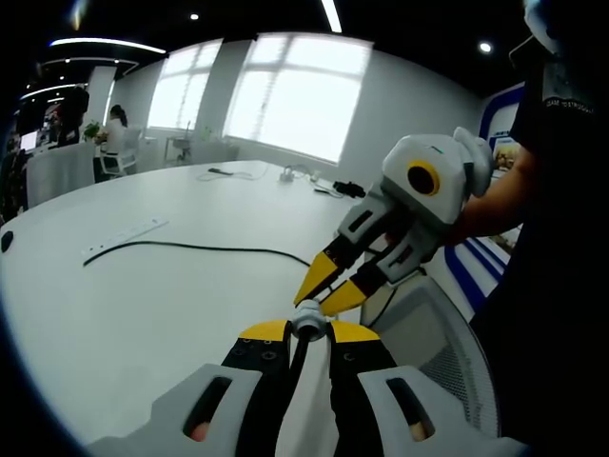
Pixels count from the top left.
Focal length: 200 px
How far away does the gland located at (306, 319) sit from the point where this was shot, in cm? 11
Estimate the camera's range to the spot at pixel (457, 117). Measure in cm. 157
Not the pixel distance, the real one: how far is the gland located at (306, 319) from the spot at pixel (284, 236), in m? 0.53
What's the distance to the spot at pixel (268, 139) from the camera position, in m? 2.42
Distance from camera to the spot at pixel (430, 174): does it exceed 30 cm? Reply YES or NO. NO
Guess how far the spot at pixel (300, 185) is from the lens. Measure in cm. 142
